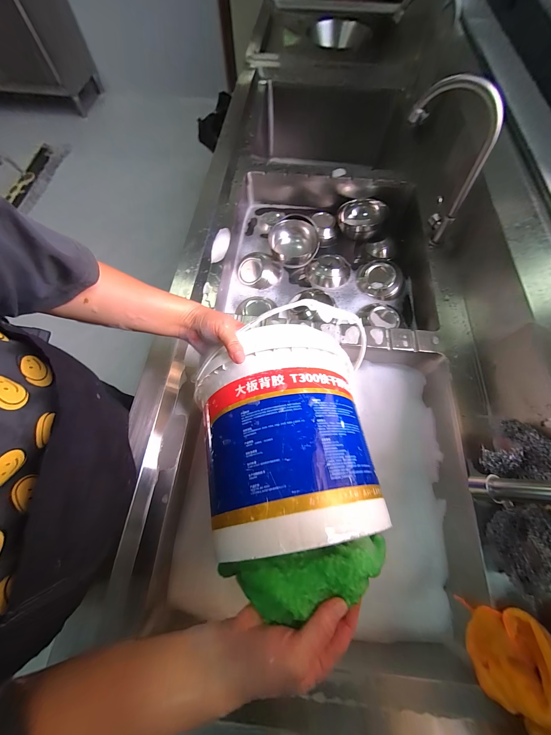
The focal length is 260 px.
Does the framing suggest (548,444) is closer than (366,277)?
Yes

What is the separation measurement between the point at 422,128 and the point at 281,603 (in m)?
1.30

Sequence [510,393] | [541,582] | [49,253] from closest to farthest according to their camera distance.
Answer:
[49,253] < [541,582] < [510,393]

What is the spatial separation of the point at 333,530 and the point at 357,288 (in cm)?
64.2

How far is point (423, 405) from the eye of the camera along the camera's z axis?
0.60m

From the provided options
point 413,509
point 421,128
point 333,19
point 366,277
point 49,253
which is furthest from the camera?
point 333,19

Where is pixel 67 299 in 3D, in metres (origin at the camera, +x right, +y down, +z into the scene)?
(-0.243, -0.079, 0.300)

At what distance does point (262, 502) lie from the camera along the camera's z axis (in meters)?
0.27

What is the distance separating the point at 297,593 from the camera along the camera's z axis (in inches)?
9.07

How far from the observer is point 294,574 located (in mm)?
243

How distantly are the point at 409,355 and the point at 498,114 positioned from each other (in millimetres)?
425

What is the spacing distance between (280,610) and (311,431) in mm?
165

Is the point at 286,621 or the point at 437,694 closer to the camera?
the point at 286,621

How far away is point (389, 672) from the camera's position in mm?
355

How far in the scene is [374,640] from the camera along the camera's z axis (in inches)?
17.04

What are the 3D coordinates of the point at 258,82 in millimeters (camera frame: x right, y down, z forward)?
(-67, -1115, 1002)

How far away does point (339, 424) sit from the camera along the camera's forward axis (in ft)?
1.05

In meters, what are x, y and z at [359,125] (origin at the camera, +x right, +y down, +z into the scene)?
(0.396, -1.137, 1.205)

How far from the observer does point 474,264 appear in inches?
27.63

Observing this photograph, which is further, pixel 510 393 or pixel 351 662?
pixel 510 393

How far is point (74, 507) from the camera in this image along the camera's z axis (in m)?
0.20

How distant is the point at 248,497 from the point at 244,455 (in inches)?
1.74

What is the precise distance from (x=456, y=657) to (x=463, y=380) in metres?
0.46
